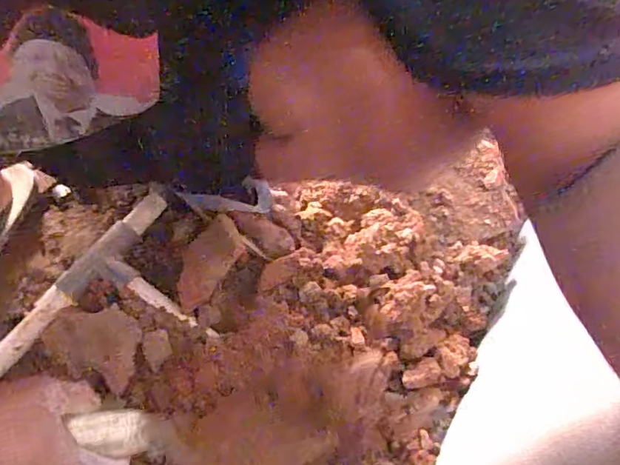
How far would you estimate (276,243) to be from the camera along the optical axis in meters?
0.625

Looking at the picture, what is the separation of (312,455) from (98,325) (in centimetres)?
26.0

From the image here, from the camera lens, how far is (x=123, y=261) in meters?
0.608

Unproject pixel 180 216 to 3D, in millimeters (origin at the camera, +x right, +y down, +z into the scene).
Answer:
(-153, -19, 641)

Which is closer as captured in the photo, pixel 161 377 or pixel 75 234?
pixel 161 377

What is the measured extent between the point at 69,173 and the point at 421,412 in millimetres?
504

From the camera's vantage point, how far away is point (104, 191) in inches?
26.37

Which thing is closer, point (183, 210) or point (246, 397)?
point (246, 397)

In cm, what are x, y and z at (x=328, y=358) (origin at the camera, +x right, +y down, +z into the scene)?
(2.0, 13.5, 57.8)

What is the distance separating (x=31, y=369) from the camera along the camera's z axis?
552mm

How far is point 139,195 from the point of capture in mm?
654

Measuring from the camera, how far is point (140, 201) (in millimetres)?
651

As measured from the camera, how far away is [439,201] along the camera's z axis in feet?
2.108

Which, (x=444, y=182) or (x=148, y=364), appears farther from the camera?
(x=444, y=182)

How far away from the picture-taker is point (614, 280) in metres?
0.269

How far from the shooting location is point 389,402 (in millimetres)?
565

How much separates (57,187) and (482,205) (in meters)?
0.528

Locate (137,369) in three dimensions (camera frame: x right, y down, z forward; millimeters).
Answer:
(-178, 141, 557)

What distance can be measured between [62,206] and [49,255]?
0.204 feet

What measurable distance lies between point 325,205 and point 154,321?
23.9 centimetres

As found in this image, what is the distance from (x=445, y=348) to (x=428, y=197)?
0.582 ft
